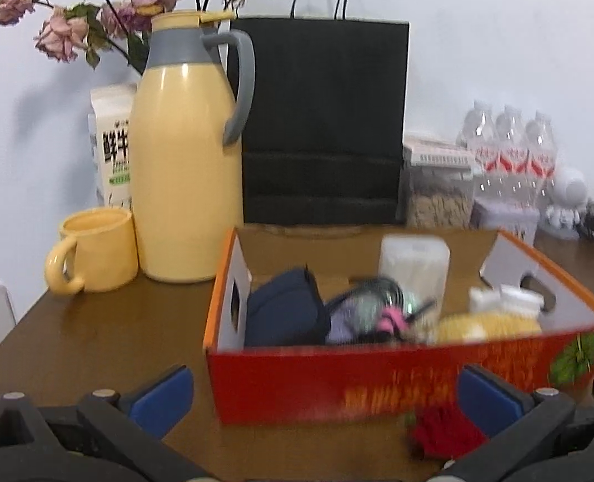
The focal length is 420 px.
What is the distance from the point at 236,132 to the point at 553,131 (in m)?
0.60

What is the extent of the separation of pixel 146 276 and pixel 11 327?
0.60m

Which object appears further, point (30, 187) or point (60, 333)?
point (30, 187)

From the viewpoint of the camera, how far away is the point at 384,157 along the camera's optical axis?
22.60 inches

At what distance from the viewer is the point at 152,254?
1.548 feet

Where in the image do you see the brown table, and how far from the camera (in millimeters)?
(105,339), 369 millimeters

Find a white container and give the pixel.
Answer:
(414, 260)

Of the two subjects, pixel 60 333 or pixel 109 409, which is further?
pixel 60 333

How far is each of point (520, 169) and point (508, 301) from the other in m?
0.43

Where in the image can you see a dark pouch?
[284,311]

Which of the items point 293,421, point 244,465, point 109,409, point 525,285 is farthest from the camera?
point 525,285

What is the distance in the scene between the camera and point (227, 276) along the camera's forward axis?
14.02 inches

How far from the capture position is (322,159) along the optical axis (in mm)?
579

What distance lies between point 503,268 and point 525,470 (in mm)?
443

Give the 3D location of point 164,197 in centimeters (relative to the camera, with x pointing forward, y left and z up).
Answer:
(44.5, 14.7, 4.9)

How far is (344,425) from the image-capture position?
273 millimetres

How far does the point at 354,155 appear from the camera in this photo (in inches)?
22.72

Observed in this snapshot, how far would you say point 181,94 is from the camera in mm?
416

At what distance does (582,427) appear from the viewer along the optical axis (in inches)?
2.84

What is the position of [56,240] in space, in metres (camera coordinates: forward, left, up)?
(0.736, 0.485, 0.008)
